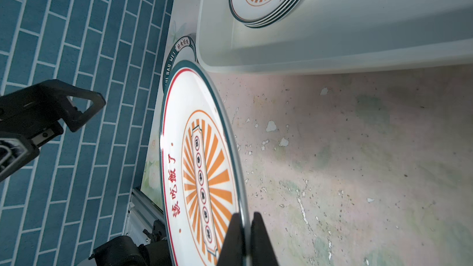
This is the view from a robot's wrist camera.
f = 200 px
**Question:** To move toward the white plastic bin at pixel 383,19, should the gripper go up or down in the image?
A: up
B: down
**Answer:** A

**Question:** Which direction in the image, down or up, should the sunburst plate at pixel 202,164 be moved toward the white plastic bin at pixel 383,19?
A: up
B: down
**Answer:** A

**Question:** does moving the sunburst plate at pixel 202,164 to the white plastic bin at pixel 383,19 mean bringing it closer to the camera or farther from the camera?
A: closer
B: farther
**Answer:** B

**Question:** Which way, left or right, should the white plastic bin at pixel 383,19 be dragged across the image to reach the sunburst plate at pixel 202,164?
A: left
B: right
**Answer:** A

